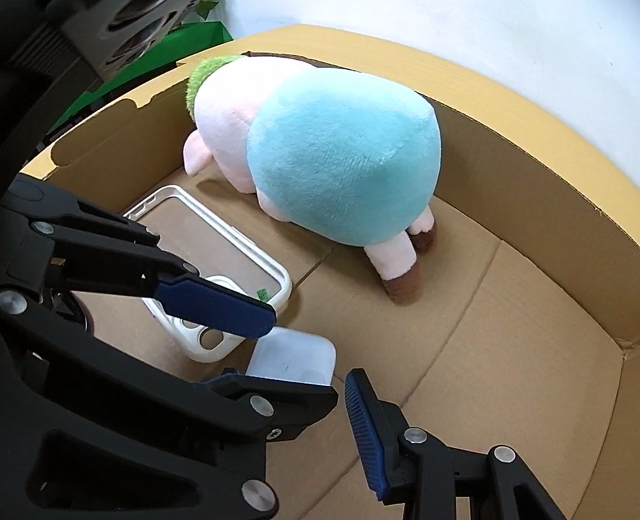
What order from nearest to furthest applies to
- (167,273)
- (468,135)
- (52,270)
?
(52,270), (167,273), (468,135)

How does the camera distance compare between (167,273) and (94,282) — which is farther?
(167,273)

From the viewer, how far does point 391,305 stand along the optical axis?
18.3 cm

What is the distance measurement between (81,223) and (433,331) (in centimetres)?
18.7

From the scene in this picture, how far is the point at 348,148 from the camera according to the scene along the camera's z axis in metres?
0.124

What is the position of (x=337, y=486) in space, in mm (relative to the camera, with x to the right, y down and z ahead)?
(11, 112, 123)

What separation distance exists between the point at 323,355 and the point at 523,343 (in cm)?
13.9

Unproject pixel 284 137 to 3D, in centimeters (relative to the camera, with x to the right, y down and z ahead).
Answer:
(-1.6, -5.9, 13.9)

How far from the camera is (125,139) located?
19.9cm

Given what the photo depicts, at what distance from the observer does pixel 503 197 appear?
0.194 m

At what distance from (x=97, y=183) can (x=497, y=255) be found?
0.318 m

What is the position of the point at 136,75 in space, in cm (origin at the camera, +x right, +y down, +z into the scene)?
(-54.7, -60.4, 70.9)

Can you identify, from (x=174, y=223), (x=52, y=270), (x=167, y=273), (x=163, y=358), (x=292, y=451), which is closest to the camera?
(x=52, y=270)

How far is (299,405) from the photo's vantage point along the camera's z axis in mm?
87

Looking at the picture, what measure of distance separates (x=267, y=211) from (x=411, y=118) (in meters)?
0.109

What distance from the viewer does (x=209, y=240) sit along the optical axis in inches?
8.00

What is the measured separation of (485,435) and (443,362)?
0.172ft

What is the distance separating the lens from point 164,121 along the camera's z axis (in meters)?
0.219

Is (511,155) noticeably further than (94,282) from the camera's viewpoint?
Yes

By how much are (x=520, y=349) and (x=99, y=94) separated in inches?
41.99

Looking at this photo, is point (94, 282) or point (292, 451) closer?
point (94, 282)

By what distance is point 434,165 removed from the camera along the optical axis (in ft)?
0.468

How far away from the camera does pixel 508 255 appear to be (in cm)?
20.8
